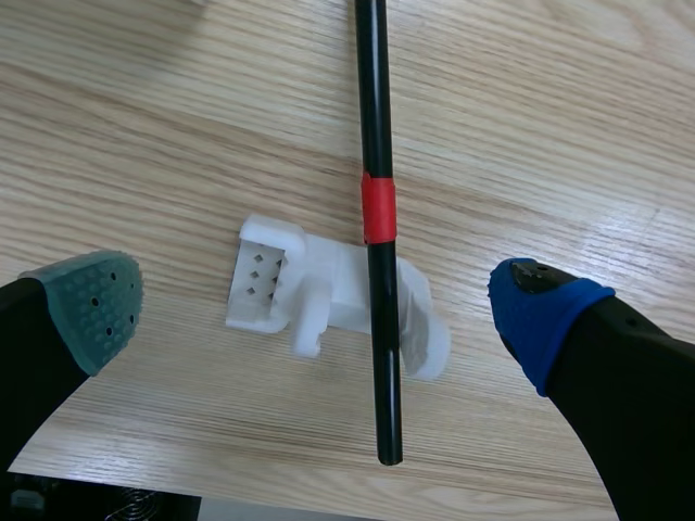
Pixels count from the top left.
Please determine how far apart the black rod at [376, 217] and the spot at pixel [482, 33] are.
A) 3.6 inches
B) 1.7 inches
Answer:
A) 3.6 inches
Along the viewing direction, how far away is the spot at pixel [63, 465]?
A) 5.7 inches
B) 8.8 inches
Answer:
B) 8.8 inches
I'd like the distance from the camera to the white holder at [325, 292].
A) 6.2 inches
B) 2.9 inches
Answer:
A) 6.2 inches
